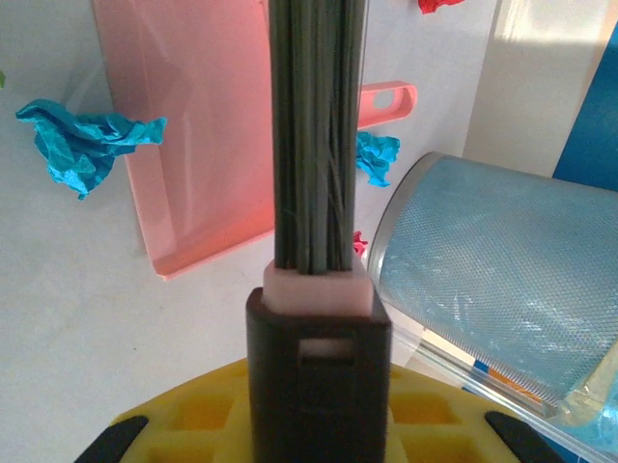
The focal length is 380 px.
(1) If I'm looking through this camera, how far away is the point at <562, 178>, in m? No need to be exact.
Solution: 0.56m.
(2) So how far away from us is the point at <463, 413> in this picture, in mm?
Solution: 66mm.
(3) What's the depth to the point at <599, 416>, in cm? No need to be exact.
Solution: 32cm.
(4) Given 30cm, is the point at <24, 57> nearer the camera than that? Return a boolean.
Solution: True
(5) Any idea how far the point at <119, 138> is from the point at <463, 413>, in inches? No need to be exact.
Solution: 6in.
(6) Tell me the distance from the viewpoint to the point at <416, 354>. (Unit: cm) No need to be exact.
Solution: 98cm.
